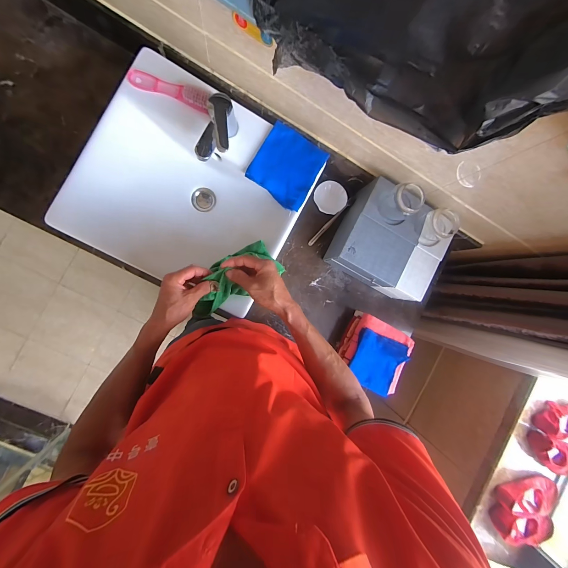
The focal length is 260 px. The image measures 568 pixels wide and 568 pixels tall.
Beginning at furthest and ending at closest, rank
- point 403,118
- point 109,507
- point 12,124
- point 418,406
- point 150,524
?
point 418,406 → point 12,124 → point 403,118 → point 109,507 → point 150,524

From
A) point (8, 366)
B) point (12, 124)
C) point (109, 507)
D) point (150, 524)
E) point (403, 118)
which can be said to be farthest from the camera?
point (8, 366)

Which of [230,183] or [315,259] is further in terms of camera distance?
[315,259]

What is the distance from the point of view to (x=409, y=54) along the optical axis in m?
0.342

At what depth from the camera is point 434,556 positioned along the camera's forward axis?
0.196 meters

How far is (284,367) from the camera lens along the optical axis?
1.372ft

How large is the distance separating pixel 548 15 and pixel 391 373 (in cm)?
68.2

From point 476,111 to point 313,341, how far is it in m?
0.402

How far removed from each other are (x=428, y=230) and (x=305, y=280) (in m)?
0.339

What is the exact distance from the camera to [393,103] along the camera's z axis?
399 mm

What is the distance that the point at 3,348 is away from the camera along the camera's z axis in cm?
119.2

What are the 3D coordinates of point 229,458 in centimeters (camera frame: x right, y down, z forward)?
(-4.9, 15.8, 23.7)

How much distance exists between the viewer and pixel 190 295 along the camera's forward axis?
0.464 m

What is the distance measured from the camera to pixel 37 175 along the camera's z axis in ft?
2.100

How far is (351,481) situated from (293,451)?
0.057m

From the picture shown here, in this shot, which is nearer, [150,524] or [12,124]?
[150,524]

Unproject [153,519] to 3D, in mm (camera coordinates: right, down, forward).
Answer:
(-101, 181, 201)

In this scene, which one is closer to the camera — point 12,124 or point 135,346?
point 135,346

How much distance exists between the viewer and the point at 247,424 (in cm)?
27.5

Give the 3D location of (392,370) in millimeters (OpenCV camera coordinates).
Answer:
(295, 235, 709)

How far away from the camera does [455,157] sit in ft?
1.676

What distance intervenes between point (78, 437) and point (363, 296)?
0.697 metres

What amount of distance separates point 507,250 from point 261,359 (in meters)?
0.744
